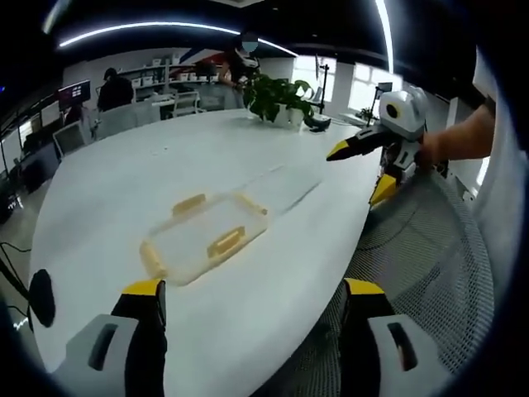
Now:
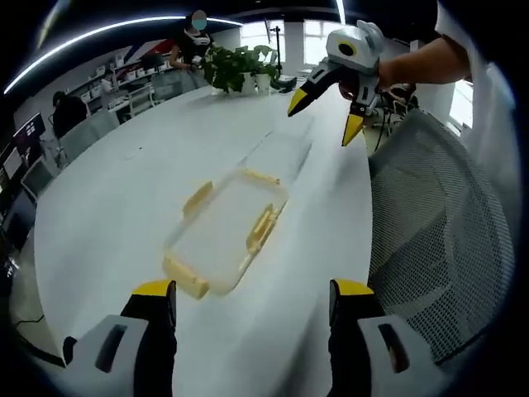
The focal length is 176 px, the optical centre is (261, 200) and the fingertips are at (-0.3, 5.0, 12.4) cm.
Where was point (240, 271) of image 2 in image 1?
[196, 273]
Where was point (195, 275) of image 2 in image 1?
[159, 262]
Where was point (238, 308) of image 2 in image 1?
[184, 302]
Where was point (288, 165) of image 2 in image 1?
[282, 200]
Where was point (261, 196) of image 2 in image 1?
[239, 217]
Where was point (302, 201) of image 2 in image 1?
[278, 234]
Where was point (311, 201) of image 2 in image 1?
[287, 236]
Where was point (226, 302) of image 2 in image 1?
[175, 292]
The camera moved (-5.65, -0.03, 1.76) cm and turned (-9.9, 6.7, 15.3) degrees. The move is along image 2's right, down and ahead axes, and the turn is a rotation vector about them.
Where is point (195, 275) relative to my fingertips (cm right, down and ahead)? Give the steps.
Same point in image 1: (159, 262)
Lens distortion: too large to triangulate
Depth by eye: about 16.6 cm
Right of the camera: about -7.0 cm
Down from the camera: about 8.1 cm
From the fingertips = (right, down, depth) - fingertips = (-7.0, 8.1, 16.6) - (-0.3, 5.0, 12.4) = (-6.7, 3.1, 4.2) cm
Would the fingertips close on that exact spot? no
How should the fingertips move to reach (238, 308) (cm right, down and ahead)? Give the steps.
Same point in image 1: (184, 302)
Lens distortion: too large to triangulate
Depth by eye: about 15.0 cm
Right of the camera: about -2.3 cm
Down from the camera: about 10.8 cm
From the fingertips = (right, down, depth) - fingertips = (-2.3, 10.8, 15.0) - (-0.3, 5.0, 12.4) = (-2.0, 5.8, 2.6) cm
Would the fingertips close on that exact spot? no
